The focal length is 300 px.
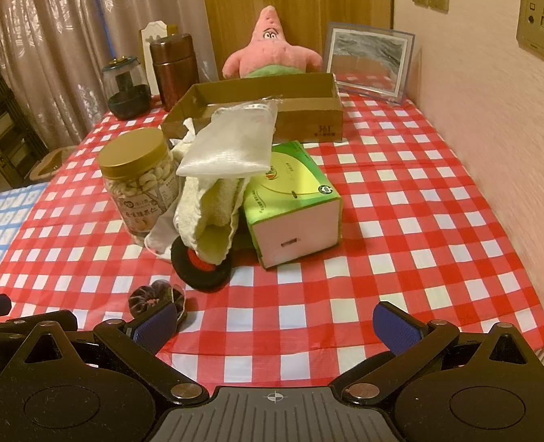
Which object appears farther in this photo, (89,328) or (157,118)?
(157,118)

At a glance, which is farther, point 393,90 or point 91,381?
point 393,90

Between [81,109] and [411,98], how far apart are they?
1984mm

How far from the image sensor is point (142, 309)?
0.941ft

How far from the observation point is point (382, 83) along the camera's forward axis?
24.03 inches

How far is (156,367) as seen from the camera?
6.4 centimetres

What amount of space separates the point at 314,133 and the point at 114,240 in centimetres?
37.4

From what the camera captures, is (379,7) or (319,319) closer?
(319,319)

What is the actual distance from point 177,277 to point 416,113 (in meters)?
0.578

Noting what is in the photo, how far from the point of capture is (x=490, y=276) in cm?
29.3

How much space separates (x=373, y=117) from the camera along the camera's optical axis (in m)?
0.581

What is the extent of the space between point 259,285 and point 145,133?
24.1 cm

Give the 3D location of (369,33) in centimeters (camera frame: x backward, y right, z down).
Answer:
(-57.3, 22.1, -43.4)

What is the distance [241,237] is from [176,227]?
8.3 cm

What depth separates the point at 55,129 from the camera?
5.746ft

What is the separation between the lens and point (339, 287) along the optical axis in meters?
0.316

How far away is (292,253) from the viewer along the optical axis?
1.102ft

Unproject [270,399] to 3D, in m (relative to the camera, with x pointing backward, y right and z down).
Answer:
(-0.054, 0.000, 0.036)

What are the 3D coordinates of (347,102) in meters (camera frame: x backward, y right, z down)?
(-0.642, 0.172, -0.272)

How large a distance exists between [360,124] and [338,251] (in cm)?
32.7

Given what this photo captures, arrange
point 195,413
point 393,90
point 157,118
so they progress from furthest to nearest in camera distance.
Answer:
point 157,118 > point 393,90 > point 195,413

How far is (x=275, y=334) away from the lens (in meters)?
0.286

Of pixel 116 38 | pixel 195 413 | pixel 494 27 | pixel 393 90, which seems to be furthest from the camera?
pixel 116 38
